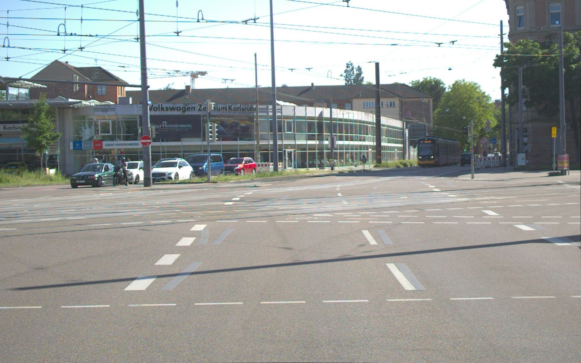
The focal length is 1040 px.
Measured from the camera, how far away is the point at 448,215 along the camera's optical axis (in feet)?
82.4

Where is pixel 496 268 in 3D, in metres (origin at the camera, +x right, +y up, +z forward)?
(2.97, -1.29, 14.83)

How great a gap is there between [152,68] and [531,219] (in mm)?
34261

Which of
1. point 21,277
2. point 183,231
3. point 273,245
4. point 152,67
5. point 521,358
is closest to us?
point 521,358

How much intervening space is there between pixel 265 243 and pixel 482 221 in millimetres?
6772

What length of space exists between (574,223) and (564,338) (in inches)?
564

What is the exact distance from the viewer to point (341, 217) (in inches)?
954

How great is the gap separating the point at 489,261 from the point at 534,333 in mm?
6339

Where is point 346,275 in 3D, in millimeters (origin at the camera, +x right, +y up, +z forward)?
(775, -1300, 13898)

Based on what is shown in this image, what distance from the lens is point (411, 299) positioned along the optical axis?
11488 millimetres

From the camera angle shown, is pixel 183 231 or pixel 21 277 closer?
pixel 21 277

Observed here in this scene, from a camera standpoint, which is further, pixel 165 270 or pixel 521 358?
pixel 165 270

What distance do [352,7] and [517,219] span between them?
8.06 m

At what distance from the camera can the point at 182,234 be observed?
20.0 meters

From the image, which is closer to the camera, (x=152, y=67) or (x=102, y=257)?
(x=102, y=257)

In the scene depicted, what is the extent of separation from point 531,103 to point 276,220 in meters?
54.7

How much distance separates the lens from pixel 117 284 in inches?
511

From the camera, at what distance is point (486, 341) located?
8851 mm

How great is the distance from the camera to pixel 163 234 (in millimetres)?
20071

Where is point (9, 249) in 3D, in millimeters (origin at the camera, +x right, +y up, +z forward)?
(-4672, -1198, 17360)

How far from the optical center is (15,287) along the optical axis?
12638 millimetres

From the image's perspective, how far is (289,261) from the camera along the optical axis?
51.3 feet

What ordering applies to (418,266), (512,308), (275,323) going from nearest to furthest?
(275,323)
(512,308)
(418,266)
